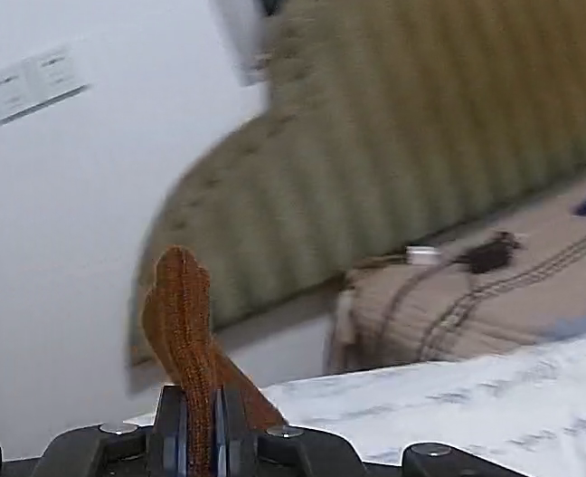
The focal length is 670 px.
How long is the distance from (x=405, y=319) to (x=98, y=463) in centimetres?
92.1

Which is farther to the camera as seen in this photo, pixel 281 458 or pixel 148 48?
pixel 148 48

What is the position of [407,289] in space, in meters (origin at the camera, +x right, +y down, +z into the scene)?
(0.183, 0.080, 1.064)

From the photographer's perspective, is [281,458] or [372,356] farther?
[372,356]

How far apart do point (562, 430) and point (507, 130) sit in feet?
3.271

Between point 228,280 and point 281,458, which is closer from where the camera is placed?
point 281,458

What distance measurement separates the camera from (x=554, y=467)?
1.536 feet

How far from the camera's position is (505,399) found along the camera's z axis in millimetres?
563

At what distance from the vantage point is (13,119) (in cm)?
111.4

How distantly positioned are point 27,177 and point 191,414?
1.129m

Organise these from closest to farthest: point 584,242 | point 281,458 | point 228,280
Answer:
point 281,458 → point 584,242 → point 228,280

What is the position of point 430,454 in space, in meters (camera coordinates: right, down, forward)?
(0.020, 0.031, 0.093)

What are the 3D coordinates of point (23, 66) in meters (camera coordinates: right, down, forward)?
(-0.474, -0.311, 1.108)

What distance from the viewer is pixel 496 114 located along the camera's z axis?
1377 millimetres

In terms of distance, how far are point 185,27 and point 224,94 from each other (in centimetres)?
14.5

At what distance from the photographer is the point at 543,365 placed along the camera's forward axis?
584 mm

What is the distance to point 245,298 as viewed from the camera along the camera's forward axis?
1250 mm

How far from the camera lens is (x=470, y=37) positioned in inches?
52.50

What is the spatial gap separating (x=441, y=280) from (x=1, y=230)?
2.522 feet

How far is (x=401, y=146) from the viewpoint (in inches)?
51.74

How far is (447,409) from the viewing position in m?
0.577

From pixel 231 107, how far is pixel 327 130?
7.28 inches

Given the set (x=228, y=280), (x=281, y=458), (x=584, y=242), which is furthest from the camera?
(x=228, y=280)
